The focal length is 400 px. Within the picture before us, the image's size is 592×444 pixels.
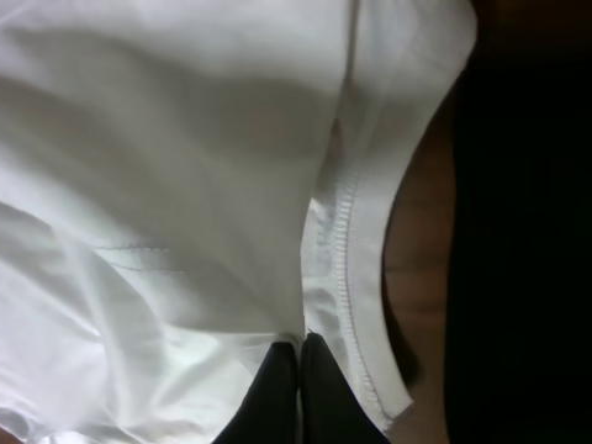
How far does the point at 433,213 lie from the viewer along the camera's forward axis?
0.525 feet

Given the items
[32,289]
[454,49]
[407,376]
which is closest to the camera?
[454,49]

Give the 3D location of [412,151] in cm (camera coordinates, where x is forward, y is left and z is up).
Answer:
(15.1, -4.4, 2.7)

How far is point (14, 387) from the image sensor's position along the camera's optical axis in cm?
28.5

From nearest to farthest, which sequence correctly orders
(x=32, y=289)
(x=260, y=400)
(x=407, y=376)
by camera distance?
1. (x=260, y=400)
2. (x=407, y=376)
3. (x=32, y=289)

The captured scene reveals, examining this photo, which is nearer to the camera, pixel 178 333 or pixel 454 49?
pixel 454 49

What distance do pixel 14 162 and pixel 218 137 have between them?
110mm

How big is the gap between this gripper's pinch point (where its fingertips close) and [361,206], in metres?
0.09

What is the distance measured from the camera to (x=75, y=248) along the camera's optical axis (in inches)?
8.46

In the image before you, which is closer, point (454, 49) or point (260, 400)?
point (260, 400)

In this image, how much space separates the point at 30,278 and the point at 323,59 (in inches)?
8.37

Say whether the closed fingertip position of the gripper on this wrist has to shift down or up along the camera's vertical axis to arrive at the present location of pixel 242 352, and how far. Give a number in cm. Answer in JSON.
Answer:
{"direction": "down", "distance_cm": 3.5}

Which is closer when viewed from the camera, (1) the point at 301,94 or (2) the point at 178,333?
(1) the point at 301,94

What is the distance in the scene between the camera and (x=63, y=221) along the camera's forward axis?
20.5 centimetres

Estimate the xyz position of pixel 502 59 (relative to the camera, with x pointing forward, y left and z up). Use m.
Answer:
(0.133, -0.069, 0.054)

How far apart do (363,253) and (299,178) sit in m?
0.04

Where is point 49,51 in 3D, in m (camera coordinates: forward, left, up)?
(0.177, 0.110, 0.076)

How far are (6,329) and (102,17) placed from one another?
0.699 feet

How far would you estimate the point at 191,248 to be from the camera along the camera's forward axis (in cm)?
19.3

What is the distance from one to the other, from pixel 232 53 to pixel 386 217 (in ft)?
0.30

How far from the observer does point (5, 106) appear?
0.625ft

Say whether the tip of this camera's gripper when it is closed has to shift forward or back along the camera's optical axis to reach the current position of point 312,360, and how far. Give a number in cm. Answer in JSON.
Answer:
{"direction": "back", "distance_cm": 1.7}

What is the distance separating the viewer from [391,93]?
5.75 inches

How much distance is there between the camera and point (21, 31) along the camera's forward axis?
0.18m

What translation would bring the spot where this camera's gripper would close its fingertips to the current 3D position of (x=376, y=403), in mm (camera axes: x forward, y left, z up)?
(110, -42, -59)

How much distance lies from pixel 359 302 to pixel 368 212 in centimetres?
4.4

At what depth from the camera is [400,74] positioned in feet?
0.47
